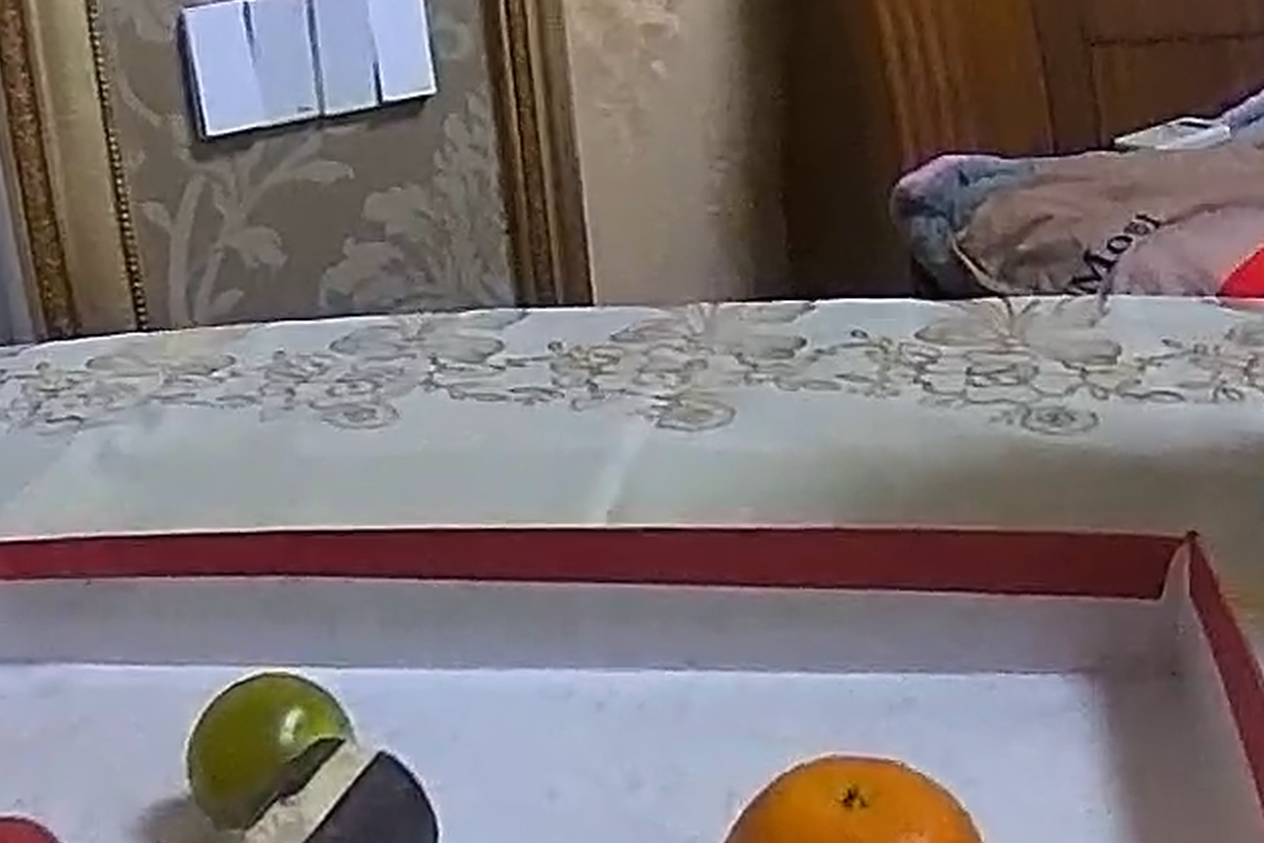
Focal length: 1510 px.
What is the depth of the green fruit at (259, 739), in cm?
31.1
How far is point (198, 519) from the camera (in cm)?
45.7
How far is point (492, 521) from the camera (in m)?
0.445
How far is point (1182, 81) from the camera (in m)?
1.339
